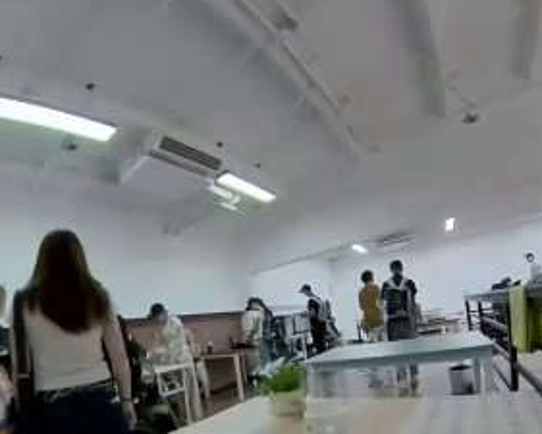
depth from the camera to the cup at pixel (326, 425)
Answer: About 20 in.
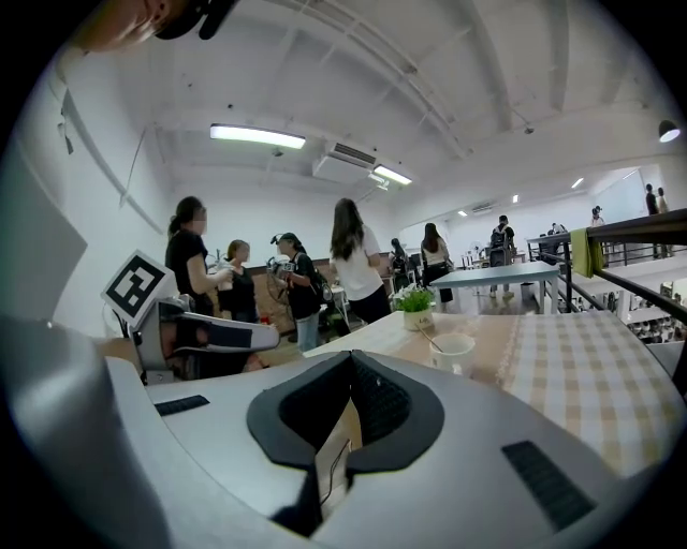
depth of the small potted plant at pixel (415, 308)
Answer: About 24 in.
